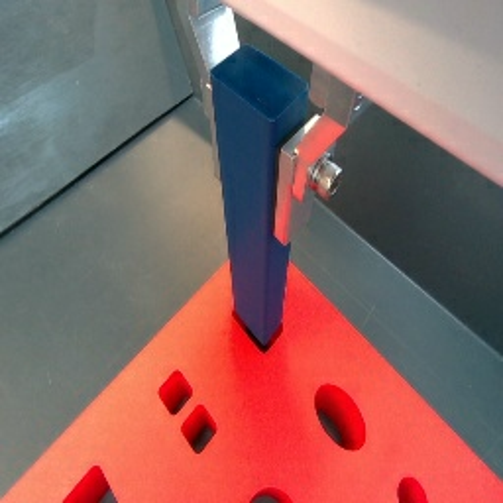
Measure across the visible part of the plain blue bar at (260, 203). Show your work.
Actual size: about 14.7 cm
Edges: (260, 54), (260, 342)
Size in the image = 342 - 54 = 288 px
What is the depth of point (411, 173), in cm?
27.9
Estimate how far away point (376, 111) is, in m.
0.280
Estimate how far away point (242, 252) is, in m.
0.174
